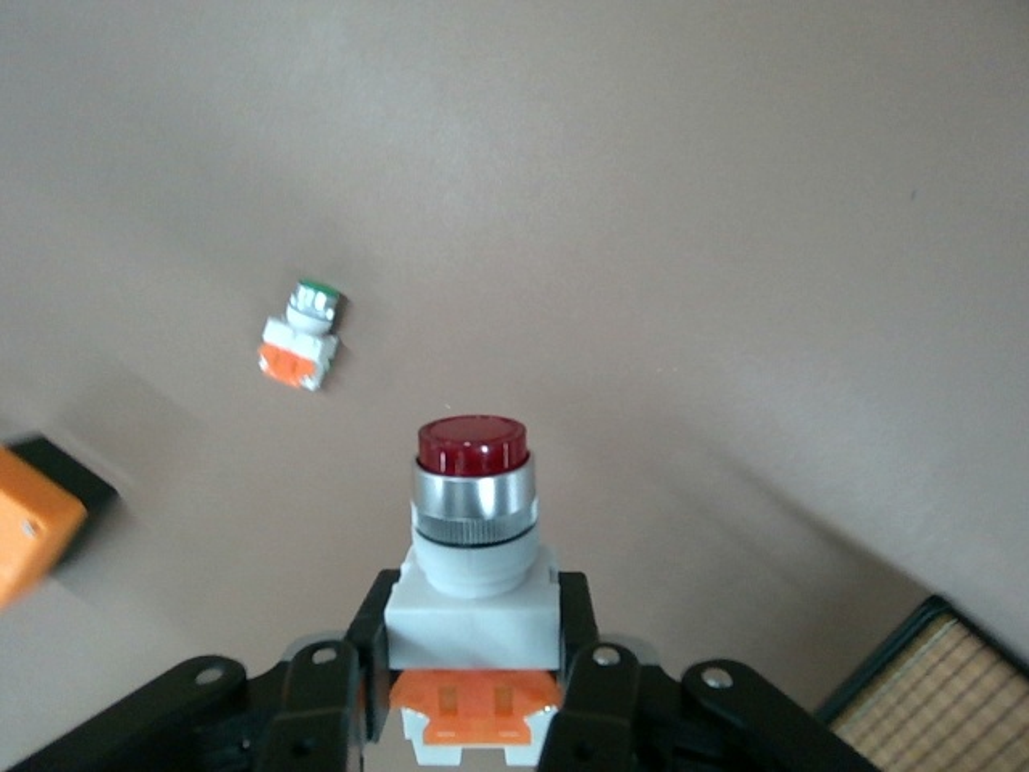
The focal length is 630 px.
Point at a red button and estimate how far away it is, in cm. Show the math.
Location: (462, 446)
Edges: (420, 446), (526, 446)
Size in pixels = 526 − 420 = 106 px
Physical size ≈ 2.3 cm
Depth = focal length × physical size / size in pixels = 630 × 2.3 / 106 = 13.7 cm
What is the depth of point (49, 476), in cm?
40.8
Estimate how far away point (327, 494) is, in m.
0.428
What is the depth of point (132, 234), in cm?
40.1
